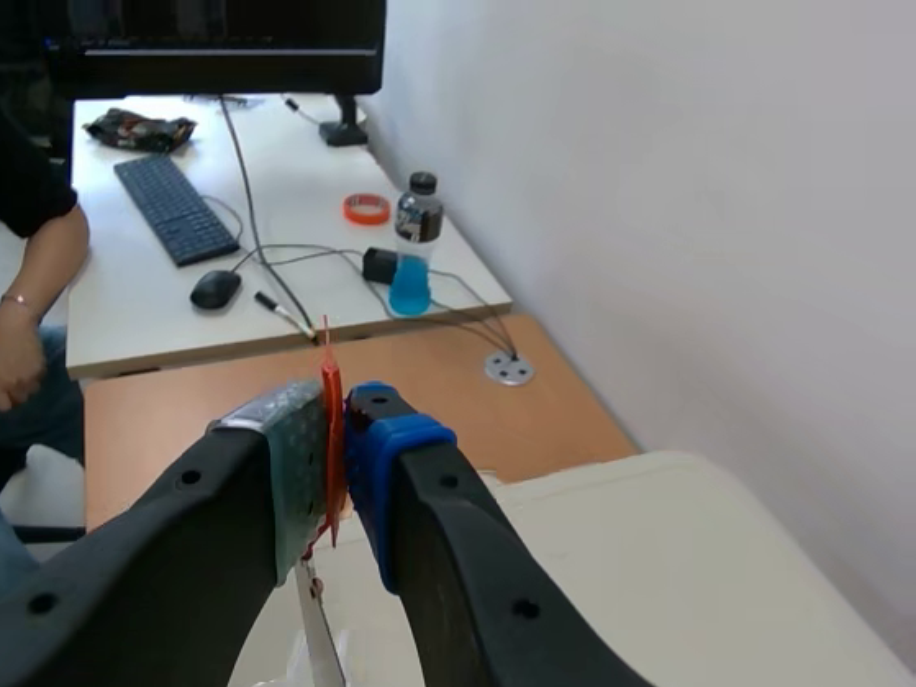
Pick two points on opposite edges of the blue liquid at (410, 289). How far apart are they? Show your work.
Actual span ≈ 9.5 cm
Edge pixels: (410, 256), (410, 315)
Apparent span = 315 - 256 = 59 px
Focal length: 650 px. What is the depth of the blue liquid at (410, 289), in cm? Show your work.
Depth = focal length · actual span / apparent span = 650 · 9.5 / 59 = 104.7 cm
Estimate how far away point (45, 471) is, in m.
1.619
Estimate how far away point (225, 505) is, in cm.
8.9
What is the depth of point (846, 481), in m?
0.611
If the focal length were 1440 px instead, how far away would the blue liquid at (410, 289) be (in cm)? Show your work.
Depth = focal length · actual span / apparent span = 1440 · 9.5 / 59 = 231.9 cm
